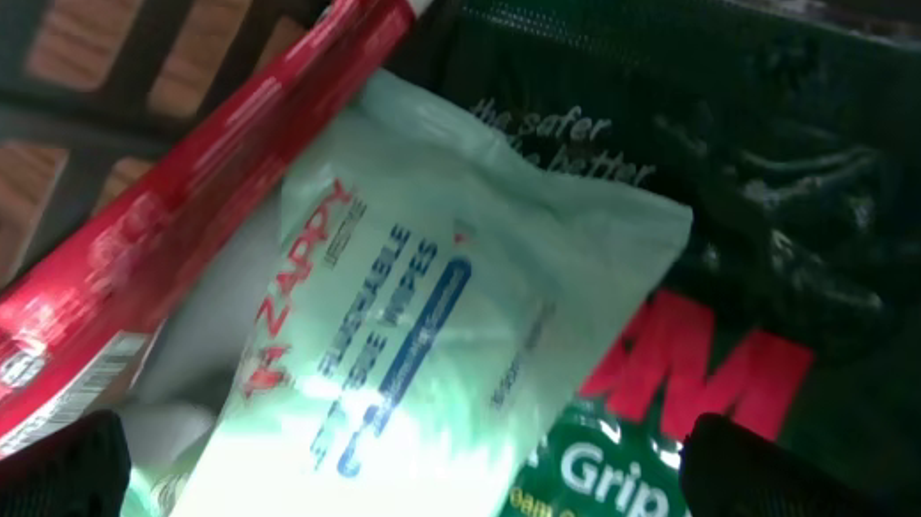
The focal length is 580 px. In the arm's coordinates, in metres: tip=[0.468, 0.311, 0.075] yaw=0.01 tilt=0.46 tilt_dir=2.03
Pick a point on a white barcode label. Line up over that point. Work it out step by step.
White barcode label: pixel (66, 406)
Spot straight below the gripper: (410, 416)
Gap right in the image ≈ -0.063 m
Gap up in the image ≈ 0.002 m
Image right, in the arm's axes = (cos(yaw), sin(yaw)) = (cos(0.01), sin(0.01)) = (1.000, 0.010)
Image up, in the arm's axes = (-sin(yaw), cos(yaw)) = (-0.010, 1.000)
Move = gap right · image right + gap up · image up = -0.063 · (1.000, 0.010) + 0.002 · (-0.010, 1.000) = (-0.063, 0.001) m
New position = tip + move = (0.468, 0.311) + (-0.063, 0.001) = (0.405, 0.312) m
Length of the move = √((-0.063)² + 0.001²) = 0.063 m
Lined up to begin with (within 0.02 m)? 0.063 ≥ 0.02, so no
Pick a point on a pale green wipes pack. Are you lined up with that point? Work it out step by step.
Pale green wipes pack: pixel (475, 264)
Spot straight below the gripper: (410, 416)
Gap right in the image ≈ 0.011 m
Gap up in the image ≈ 0.029 m
Image right, in the arm's axes = (cos(yaw), sin(yaw)) = (cos(0.01), sin(0.01)) = (1.000, 0.010)
Image up, in the arm's axes = (-sin(yaw), cos(yaw)) = (-0.010, 1.000)
Move = gap right · image right + gap up · image up = 0.011 · (1.000, 0.010) + 0.029 · (-0.010, 1.000) = (0.011, 0.029) m
New position = tip + move = (0.468, 0.311) + (0.011, 0.029) = (0.479, 0.340) m
Length of the move = √(0.011² + 0.029²) = 0.031 m
Lined up (within 0.02 m)? 0.031 ≥ 0.02, so no
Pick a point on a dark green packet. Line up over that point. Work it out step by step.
Dark green packet: pixel (719, 96)
Spot straight below the gripper: (410, 416)
Gap right in the image ≈ 0.062 m
Gap up in the image ≈ 0.064 m
Image right, in the arm's axes = (cos(yaw), sin(yaw)) = (cos(0.01), sin(0.01)) = (1.000, 0.010)
Image up, in the arm's axes = (-sin(yaw), cos(yaw)) = (-0.010, 1.000)
Move = gap right · image right + gap up · image up = 0.062 · (1.000, 0.010) + 0.064 · (-0.010, 1.000) = (0.061, 0.065) m
New position = tip + move = (0.468, 0.311) + (0.061, 0.065) = (0.529, 0.376) m
Length of the move = √(0.061² + 0.065²) = 0.089 m
Lined up to begin with (within 0.02 m)? 0.089 ≥ 0.02, so no
